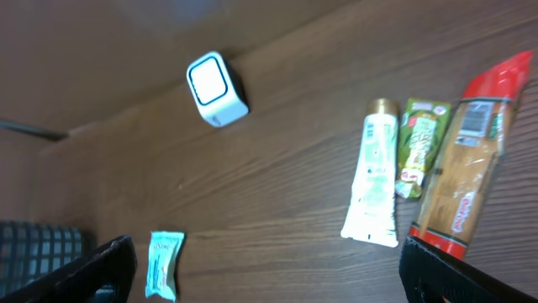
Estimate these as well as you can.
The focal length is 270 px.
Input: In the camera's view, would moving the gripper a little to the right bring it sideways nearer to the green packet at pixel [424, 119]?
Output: yes
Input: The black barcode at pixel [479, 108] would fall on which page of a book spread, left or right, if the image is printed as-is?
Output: right
